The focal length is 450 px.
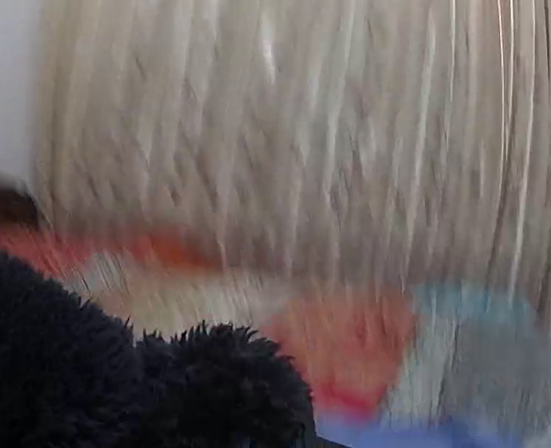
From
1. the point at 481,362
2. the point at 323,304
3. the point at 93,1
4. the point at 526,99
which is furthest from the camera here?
the point at 93,1

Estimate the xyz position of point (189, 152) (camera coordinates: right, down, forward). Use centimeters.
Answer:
(-25.5, -21.7, 134.4)

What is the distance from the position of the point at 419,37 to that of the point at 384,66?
13.5cm

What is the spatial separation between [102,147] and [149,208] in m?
0.267

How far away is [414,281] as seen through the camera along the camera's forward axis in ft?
4.167

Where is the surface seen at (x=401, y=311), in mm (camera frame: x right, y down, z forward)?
(247, 167, 859)

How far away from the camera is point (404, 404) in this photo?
2.137ft

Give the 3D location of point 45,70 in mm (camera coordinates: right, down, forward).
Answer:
(-804, -575, 1412)

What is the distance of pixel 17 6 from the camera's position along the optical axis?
123.8 cm

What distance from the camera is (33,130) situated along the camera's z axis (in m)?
1.440

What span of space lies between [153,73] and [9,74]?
0.508m

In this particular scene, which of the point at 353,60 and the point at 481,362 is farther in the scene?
the point at 353,60

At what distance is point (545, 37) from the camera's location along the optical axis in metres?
1.043

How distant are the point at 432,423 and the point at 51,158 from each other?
1441mm

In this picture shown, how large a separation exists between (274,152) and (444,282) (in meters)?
0.614

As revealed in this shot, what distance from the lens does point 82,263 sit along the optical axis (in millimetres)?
959

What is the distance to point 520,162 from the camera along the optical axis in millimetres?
1133

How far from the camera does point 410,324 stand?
2.708ft

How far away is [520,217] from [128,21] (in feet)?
4.327

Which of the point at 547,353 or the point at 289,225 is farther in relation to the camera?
the point at 289,225

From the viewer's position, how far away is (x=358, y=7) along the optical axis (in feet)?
3.818

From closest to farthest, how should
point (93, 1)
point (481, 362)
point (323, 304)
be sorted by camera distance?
point (481, 362)
point (323, 304)
point (93, 1)

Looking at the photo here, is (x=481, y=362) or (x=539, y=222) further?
(x=539, y=222)
